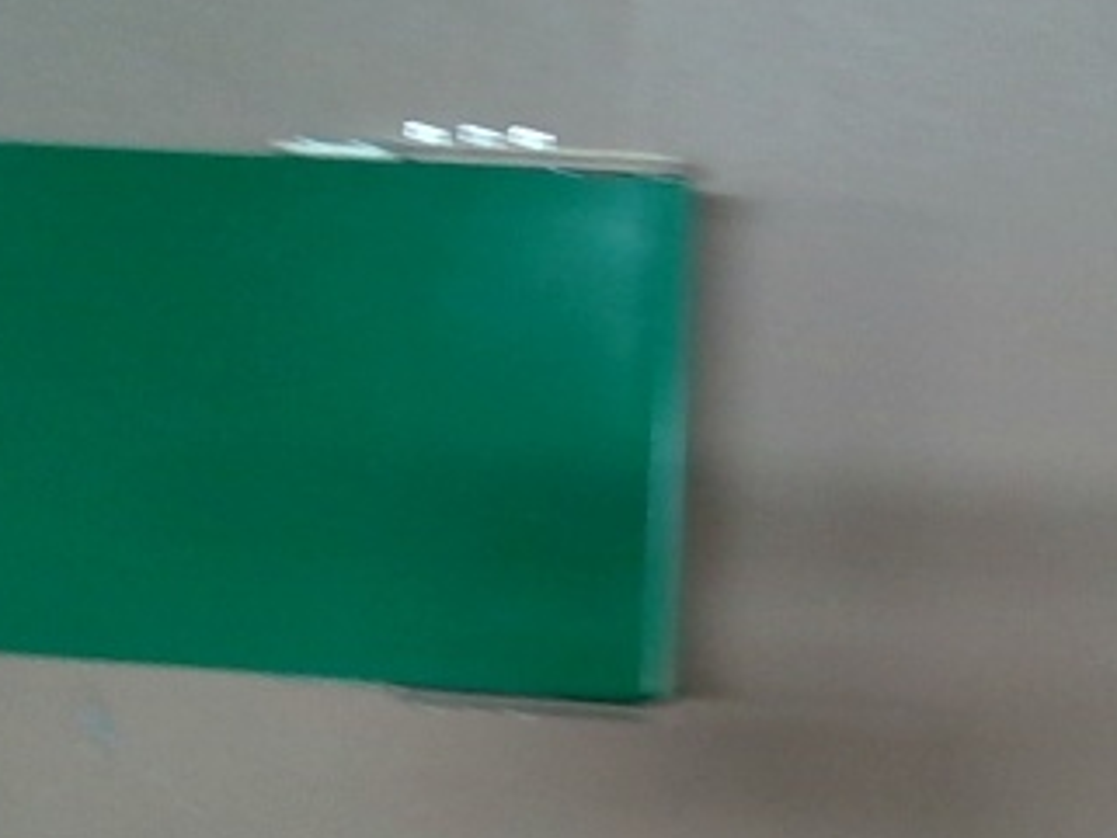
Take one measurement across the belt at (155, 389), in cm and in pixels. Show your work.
Actual size ≈ 14.4 cm
Endpoints: (153, 662), (157, 155)
Size in pixels = √((157 - 153)² + (662 - 155)²) = 507 px
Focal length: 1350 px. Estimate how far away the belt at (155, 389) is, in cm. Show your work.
Distance from the camera = focal length · actual size / size in pixels = 1350 · 14.4 / 507 = 38.3 cm
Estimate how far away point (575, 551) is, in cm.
38.2
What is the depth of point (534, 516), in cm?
38.0
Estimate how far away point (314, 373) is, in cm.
37.3
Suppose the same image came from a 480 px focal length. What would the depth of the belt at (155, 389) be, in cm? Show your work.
Distance from the camera = focal length · actual size / size in pixels = 480 · 14.4 / 507 = 13.6 cm
